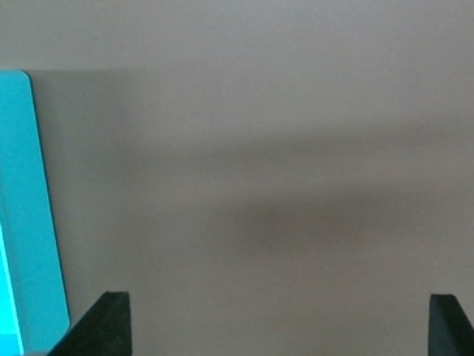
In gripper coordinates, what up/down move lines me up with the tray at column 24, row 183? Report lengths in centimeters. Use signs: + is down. 3.9
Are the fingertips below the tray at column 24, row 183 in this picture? yes
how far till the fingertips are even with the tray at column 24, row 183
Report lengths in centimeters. 33.5
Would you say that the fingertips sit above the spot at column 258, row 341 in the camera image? yes
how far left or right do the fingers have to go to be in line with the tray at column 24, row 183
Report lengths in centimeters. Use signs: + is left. 28.1
